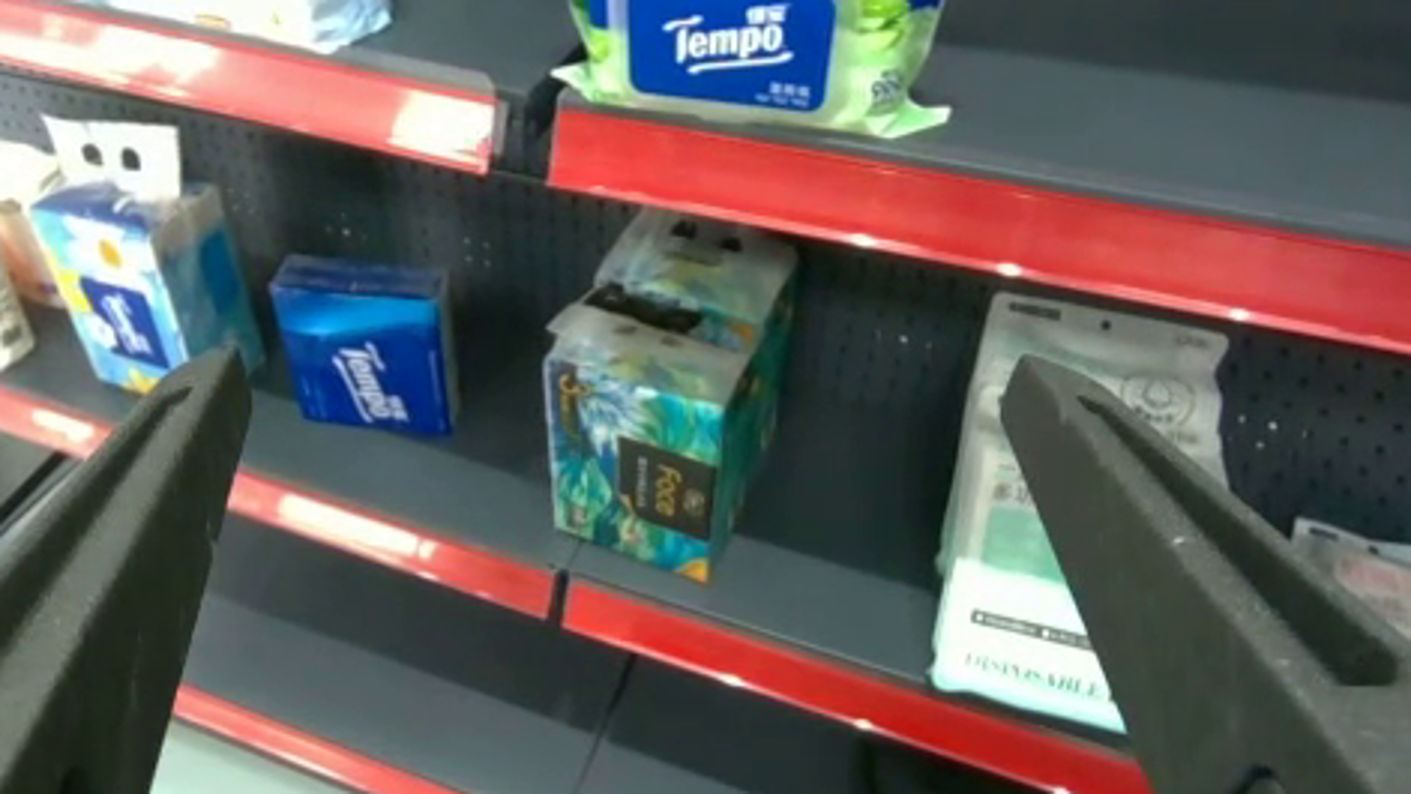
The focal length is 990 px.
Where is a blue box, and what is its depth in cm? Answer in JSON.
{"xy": [363, 349], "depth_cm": 82.3}
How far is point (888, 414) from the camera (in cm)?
88.2
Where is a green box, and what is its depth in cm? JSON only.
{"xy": [666, 399], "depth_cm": 64.7}
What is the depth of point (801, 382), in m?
0.903
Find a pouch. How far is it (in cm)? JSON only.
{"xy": [1008, 570], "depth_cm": 68.6}
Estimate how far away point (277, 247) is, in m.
1.039
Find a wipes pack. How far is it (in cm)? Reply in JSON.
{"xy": [756, 10], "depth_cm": 43.6}
